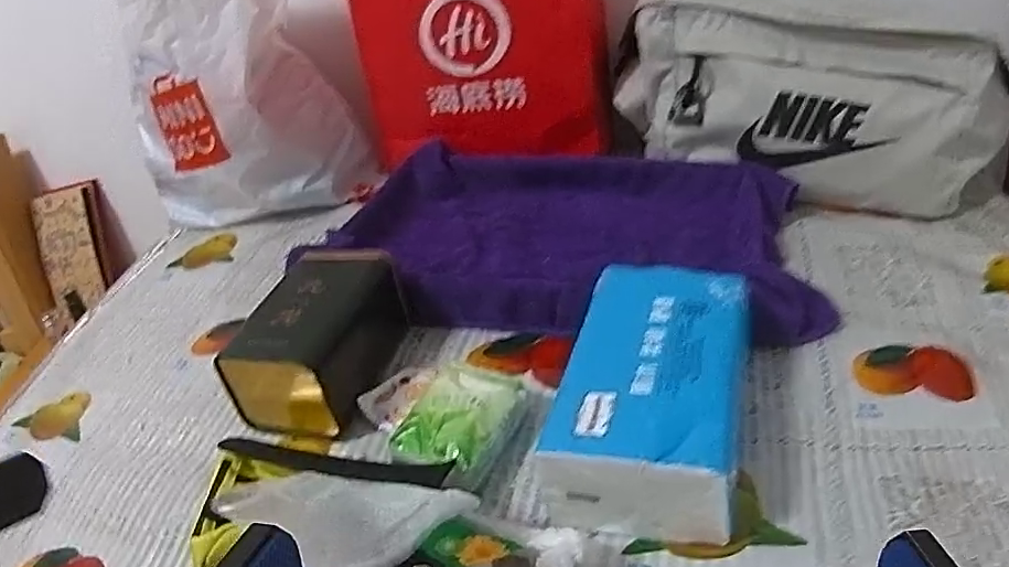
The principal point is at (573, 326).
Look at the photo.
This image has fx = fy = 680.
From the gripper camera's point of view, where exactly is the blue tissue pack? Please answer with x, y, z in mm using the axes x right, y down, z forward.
22, 46, 297
